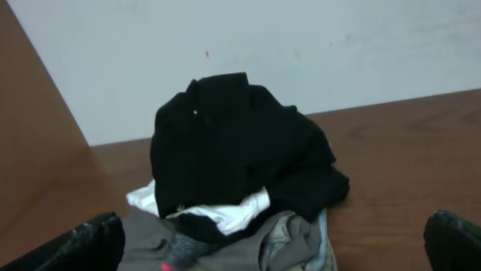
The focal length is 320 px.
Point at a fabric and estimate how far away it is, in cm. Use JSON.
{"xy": [237, 143], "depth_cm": 35.4}
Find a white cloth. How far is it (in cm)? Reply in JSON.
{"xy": [232, 217], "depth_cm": 32.0}
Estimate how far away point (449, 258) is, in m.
0.083
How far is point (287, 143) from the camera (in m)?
0.364
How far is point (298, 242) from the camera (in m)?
0.333
